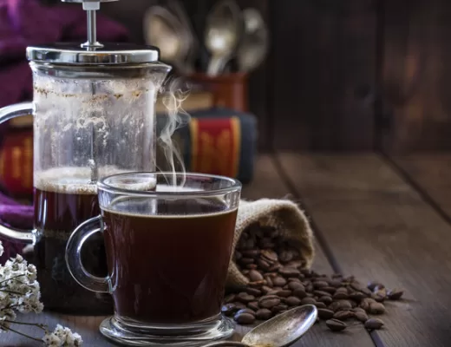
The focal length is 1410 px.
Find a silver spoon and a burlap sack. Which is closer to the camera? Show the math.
Silver spoon: pixel (166, 36), depth ~ 133.6 cm
Burlap sack: pixel (275, 219), depth ~ 82.3 cm
Comparison: 82.3 < 133.6
Closer to the camera: burlap sack
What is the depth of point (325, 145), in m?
1.44
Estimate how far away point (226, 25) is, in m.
1.33
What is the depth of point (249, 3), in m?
1.39
